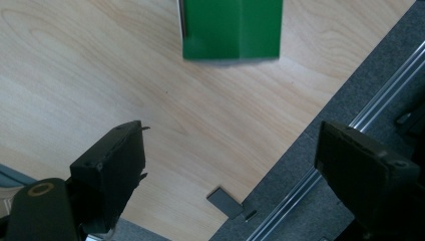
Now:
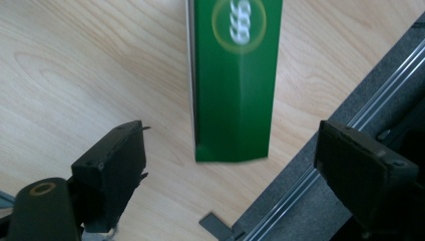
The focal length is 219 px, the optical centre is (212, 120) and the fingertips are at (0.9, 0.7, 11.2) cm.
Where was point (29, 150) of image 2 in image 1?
[24, 118]
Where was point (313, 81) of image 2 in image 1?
[329, 37]
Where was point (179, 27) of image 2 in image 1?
out of view
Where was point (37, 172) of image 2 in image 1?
[34, 143]
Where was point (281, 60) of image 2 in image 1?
[291, 11]
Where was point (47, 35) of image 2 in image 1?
out of view
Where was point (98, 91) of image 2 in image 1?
[93, 53]
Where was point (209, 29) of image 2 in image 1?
out of view
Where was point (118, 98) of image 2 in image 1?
[115, 60]
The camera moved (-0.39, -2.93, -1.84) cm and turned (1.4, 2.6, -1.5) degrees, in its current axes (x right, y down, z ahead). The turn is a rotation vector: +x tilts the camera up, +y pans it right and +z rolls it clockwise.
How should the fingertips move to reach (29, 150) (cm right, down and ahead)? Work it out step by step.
Same point in image 1: (24, 118)
Lens distortion: small
Corrected for the turn = (24, 118) rotated by (-1.4, -2.6, 1.5) degrees = (6, 118)
Shift in y = 118 − 150 = -32 px
Pixels from centre = 118 − 120 = -2 px
Depth = (focal length × move down − pixels from centre × move ahead) ÷ shift = (219 × (-2.93) − (-2) × (-1.84)) ÷ (-32) = (-641.67 − 3.68) ÷ (-32) = -645.35 ÷ (-32) = 20.2 cm
Right of the camera ≈ -17.1 cm
Down from the camera ≈ 2.8 cm
Offset = (right, down, depth) − fingertips = (-17.1, 2.8, 20.2) − (0.9, 0.7, 11.2) = (-18.0, 2.1, 9.0) cm
Between the fingers? no
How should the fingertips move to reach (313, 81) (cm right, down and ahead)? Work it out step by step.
Same point in image 1: (329, 37)
Lens distortion: small
Corrected for the turn = (329, 37) rotated by (-1.4, -2.6, 1.5) degrees = (318, 48)
Shift in y = 48 − 81 = -33 px
Pixels from centre = 48 − 120 = -72 px
Depth = (focal length × move down − pixels from centre × move ahead) ÷ shift = (219 × (-2.93) − (-72) × (-1.84)) ÷ (-33) = (-641.67 − 132.48) ÷ (-33) = -774.15 ÷ (-33) = 23.5 cm
Right of the camera = (x − centre x) × depth ÷ focal length = (313 − 212) × 23.5 ÷ 219 = 10.8 cm
Down from the camera = (y − centre y) × depth ÷ focal length = (81 − 120) × 23.5 ÷ 219 = -4.2 cm
Offset = (right, down, depth) − fingertips = (10.8, -4.2, 23.5) − (0.9, 0.7, 11.2) = (9.9, -4.9, 12.3) cm
Between the fingers? no
